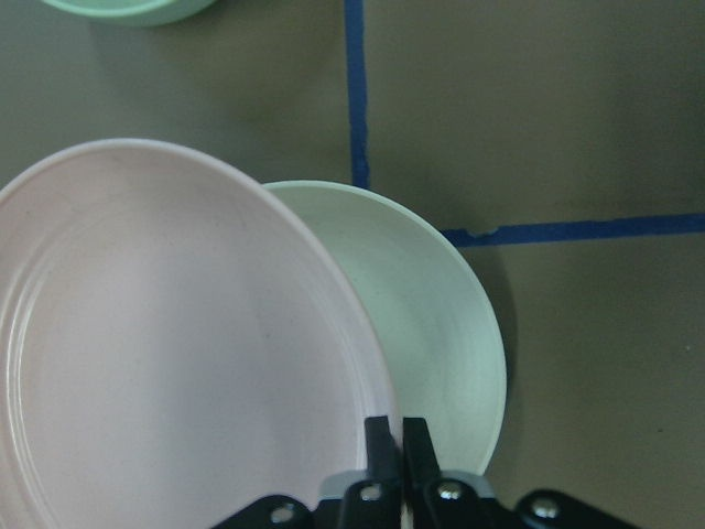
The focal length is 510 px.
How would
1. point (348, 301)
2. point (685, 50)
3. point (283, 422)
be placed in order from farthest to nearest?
point (685, 50), point (283, 422), point (348, 301)

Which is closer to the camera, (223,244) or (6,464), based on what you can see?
(223,244)

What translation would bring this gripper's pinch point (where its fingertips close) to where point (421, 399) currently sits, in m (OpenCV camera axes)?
(0.021, 0.012, 0.102)

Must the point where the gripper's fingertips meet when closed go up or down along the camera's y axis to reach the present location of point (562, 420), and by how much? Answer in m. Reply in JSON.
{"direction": "down", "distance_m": 0.024}

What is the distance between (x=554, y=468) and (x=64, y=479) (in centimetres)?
23.4

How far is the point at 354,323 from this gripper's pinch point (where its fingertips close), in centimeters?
4.1

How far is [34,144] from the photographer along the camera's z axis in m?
0.278

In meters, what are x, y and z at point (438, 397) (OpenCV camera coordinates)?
(0.042, 0.068, 0.261)

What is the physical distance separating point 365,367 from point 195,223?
0.262 ft

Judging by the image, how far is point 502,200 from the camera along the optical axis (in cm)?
26.2

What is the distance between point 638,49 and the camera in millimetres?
252

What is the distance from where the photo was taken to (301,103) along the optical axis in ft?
0.873

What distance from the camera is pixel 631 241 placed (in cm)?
25.9

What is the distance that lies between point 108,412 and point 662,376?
264mm

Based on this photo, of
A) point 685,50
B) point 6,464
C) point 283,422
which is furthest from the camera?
point 685,50

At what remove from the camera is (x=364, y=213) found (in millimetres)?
246

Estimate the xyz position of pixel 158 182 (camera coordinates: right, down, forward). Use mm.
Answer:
(-71, -29, 183)

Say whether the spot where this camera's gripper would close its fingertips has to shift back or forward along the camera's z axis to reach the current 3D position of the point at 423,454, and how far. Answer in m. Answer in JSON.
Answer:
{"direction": "back", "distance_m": 0.026}

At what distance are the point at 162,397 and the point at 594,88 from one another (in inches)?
9.68

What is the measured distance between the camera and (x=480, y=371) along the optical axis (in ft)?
0.827

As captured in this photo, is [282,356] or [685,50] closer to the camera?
[282,356]

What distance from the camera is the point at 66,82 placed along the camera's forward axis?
0.274 meters

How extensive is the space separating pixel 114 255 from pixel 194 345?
0.048m

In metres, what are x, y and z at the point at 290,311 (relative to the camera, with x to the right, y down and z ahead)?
(-0.023, 0.017, 0.178)

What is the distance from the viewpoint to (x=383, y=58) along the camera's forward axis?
0.859ft

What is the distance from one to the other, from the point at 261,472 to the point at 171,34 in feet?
0.728

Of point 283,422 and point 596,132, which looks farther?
point 596,132
